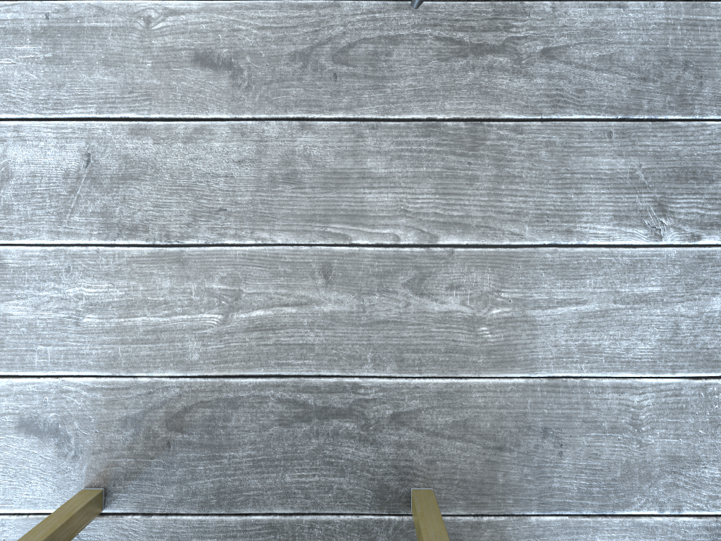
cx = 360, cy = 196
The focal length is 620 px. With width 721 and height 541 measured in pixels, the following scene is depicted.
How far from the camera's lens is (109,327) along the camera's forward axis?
82 cm

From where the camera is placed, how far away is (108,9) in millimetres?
876

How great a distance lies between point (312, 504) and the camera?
0.80m

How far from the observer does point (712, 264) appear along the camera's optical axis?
833mm

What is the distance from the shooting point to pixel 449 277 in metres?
0.83

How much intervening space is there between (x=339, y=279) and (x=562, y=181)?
13.1 inches

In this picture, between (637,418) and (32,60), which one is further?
(32,60)

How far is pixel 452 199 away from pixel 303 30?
31cm

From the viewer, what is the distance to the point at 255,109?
860 millimetres

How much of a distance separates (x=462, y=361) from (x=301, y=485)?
26 centimetres

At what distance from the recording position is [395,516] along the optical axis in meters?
0.80

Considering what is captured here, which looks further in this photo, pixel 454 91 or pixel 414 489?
pixel 454 91

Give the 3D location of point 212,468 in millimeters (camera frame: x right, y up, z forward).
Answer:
(-192, -353, 803)

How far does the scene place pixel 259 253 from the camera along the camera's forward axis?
2.74 feet

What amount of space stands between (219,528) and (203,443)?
11 cm

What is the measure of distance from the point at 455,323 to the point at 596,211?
0.80 feet

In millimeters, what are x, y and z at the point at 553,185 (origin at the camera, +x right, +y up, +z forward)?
(264, 15, 847)

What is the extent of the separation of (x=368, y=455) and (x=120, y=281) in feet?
1.32

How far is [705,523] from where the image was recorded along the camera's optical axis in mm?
793

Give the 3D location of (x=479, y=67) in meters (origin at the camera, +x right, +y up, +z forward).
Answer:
(0.17, 0.18, 0.87)

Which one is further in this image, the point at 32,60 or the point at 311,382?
the point at 32,60
